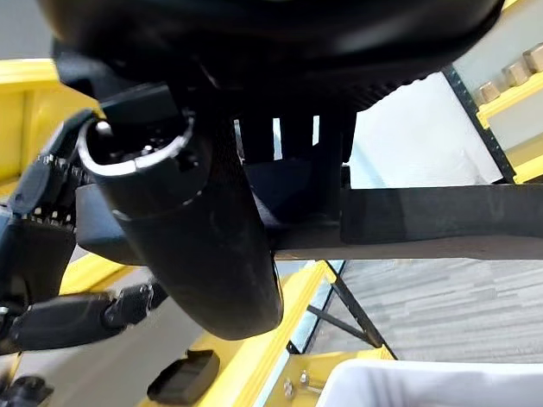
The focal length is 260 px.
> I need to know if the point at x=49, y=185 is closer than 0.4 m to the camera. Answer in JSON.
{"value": true}
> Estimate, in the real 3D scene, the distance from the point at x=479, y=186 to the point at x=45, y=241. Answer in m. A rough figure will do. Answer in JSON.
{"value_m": 0.26}
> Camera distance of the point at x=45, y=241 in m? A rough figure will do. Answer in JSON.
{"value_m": 0.19}
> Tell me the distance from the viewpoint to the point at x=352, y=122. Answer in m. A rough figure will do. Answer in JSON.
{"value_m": 0.09}
